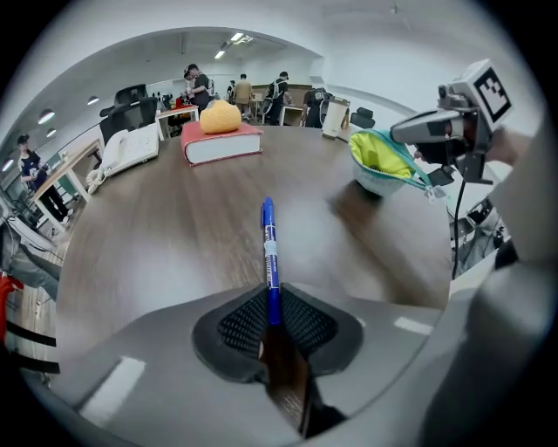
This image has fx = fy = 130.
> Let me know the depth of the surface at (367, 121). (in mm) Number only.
1872
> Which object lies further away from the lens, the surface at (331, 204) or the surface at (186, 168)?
surface at (186, 168)
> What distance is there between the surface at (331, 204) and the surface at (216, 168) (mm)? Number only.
220
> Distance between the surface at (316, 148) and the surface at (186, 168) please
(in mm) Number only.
372
